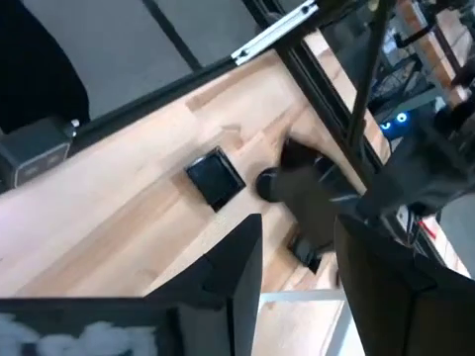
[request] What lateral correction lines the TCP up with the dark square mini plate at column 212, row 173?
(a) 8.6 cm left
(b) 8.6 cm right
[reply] (a)
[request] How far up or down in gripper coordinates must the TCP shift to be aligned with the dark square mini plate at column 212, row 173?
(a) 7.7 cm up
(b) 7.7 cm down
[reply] (b)
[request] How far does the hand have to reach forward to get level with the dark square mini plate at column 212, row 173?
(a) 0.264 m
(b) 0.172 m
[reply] (a)
